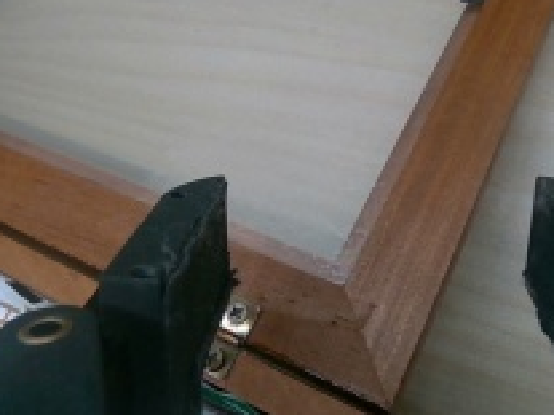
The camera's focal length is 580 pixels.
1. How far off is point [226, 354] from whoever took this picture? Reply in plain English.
Point [226, 354] lies at roughly 4.5 inches from the camera.
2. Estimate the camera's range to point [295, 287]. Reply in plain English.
The distance from the camera to point [295, 287] comes out to 4.6 inches.
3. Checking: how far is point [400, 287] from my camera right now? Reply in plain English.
The range from the camera to point [400, 287] is 4.4 inches.
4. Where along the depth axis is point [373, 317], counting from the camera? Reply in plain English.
The range from the camera to point [373, 317] is 4.4 inches.
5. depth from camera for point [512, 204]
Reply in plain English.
The distance from the camera to point [512, 204] is 6.2 inches.
